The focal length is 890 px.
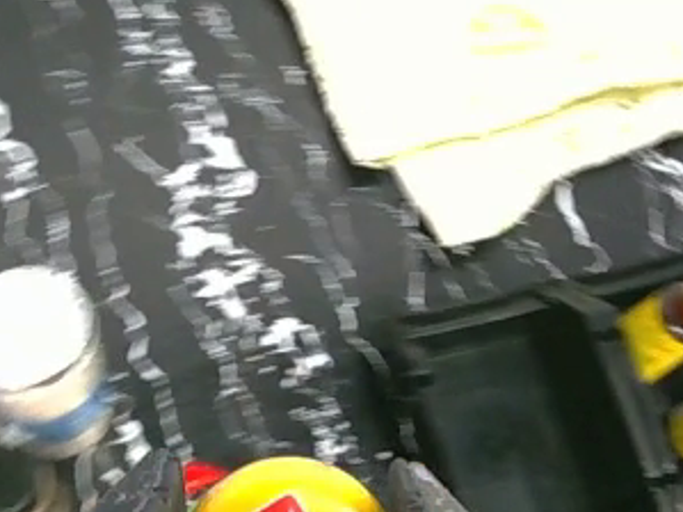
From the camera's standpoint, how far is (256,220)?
1.989 feet

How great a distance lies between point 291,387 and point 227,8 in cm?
29.1

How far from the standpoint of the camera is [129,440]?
1.742ft

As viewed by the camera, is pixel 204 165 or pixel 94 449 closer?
pixel 94 449

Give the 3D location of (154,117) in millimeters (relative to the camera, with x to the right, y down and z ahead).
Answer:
(-130, -94, 626)

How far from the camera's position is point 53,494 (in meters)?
0.474

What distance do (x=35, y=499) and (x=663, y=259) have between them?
1.387 feet

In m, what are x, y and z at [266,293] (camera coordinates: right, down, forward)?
(-0.050, 0.026, 0.586)

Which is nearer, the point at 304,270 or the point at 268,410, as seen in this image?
the point at 268,410

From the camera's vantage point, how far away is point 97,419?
0.492 m

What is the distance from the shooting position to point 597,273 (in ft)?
2.077

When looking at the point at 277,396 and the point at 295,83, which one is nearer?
the point at 277,396

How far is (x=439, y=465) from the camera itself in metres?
0.491

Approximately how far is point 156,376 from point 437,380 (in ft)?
0.591

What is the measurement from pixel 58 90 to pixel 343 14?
0.683 ft

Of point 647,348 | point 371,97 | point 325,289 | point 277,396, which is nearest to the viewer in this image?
point 647,348

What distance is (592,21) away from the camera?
0.679m

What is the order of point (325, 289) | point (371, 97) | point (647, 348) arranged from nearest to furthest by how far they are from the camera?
point (647, 348) → point (325, 289) → point (371, 97)

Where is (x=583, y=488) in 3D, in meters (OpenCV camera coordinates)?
(0.154, 0.148, 0.560)

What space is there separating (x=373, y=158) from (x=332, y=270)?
8.3 cm

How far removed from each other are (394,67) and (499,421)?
26.0 centimetres

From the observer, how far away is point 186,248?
59.0 centimetres

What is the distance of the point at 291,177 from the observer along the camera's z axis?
0.625 meters
